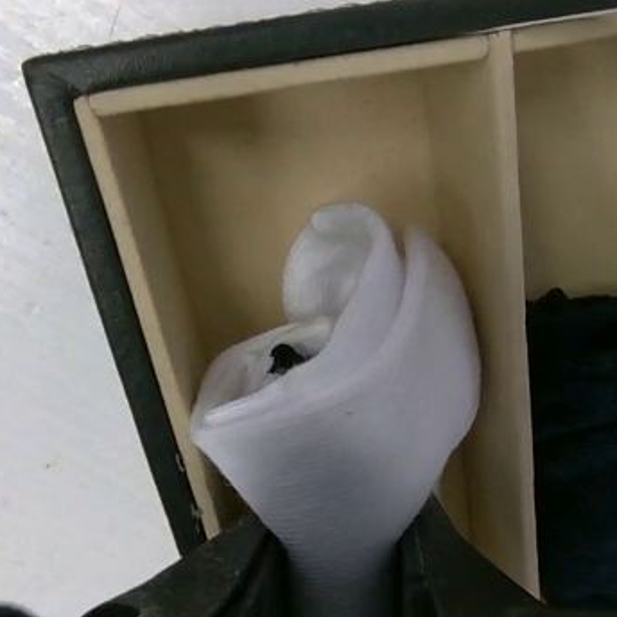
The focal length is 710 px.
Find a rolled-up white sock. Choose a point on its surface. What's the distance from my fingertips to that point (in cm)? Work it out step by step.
Where the fingertips would meet: pixel (351, 484), depth ≈ 14.9 cm
Rolled-up white sock: pixel (336, 445), depth ≈ 10.1 cm
Ahead = object depth - fingertip depth = 10.1 - 14.9 = -4.8 cm
Right of the fingertips ≈ 0.0 cm
Down from the fingertips ≈ -1.1 cm
Total distance = √(ahead² + right² + down²) = √((-4.8)² + 0.0² + (-1.1)²) = 4.9 cm
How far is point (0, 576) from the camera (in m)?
0.175
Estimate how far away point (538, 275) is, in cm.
16.2
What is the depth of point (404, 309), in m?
0.112
